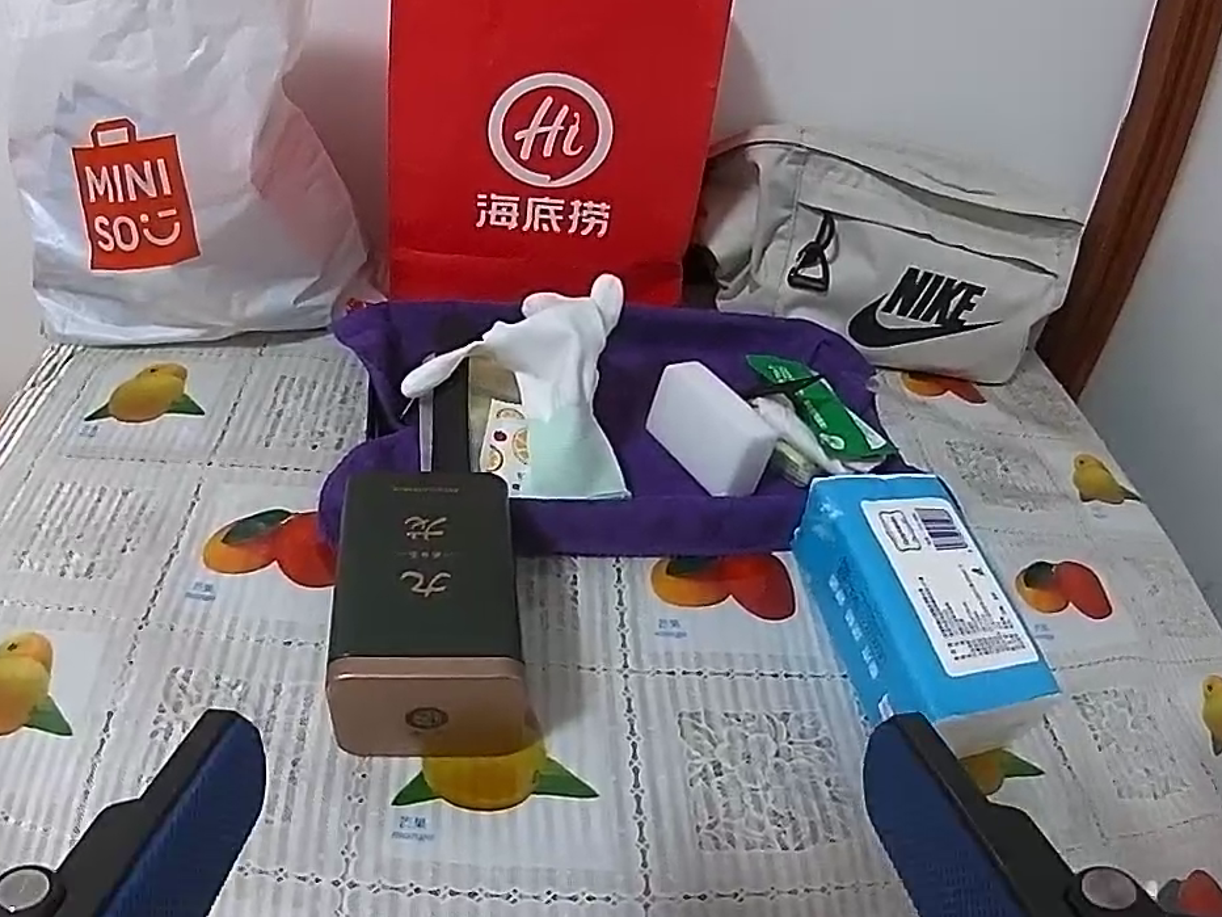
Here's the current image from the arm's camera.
**Question:** Please report the distance between the lens and the purple cloth tray at pixel (578,526). In inches, please.
**Answer:** 16.7 in or so.

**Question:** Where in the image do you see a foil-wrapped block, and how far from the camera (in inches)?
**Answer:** I can't tell, because I don't see any foil-wrapped block.

**Question:** How far away from the viewer does the blue tissue pack sit? In inches, please.
**Answer:** 14.5 in or so.

**Question:** Point to the dark green box.
**Answer:** (426,605)

